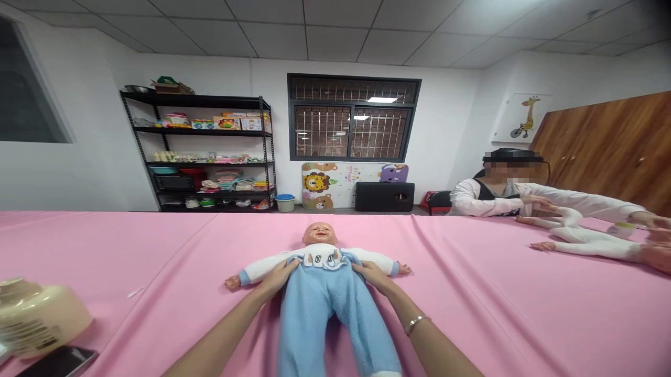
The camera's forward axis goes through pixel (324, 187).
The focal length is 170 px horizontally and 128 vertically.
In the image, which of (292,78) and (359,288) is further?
(292,78)

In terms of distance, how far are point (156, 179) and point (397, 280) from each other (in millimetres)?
3265

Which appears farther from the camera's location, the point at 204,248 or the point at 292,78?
the point at 292,78

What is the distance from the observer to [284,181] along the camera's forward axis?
247.5cm

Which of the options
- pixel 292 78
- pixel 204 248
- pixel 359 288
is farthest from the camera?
pixel 292 78

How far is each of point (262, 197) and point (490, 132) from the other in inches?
129.32

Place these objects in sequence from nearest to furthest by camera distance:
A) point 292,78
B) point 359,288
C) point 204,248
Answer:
1. point 359,288
2. point 204,248
3. point 292,78

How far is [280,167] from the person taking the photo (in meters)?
2.392

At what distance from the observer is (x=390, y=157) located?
2.681m

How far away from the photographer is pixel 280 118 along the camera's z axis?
2.182 m

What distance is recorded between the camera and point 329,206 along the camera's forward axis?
252.3 centimetres

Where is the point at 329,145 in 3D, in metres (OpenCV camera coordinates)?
(0.090, -0.948, 2.812)

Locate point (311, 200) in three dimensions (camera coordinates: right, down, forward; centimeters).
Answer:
(-18.4, 24.5, 243.8)

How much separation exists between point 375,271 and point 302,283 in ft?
0.540

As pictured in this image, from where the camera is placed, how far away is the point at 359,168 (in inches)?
96.09

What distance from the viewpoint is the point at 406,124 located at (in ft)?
7.873

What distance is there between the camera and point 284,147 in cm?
230.1

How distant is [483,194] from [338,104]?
218.6 centimetres

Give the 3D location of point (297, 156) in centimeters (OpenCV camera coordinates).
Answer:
(-37.3, -58.4, 232.3)

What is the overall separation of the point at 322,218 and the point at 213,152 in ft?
7.580

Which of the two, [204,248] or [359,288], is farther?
[204,248]

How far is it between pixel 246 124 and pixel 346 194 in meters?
1.711

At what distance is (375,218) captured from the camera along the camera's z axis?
2.828ft
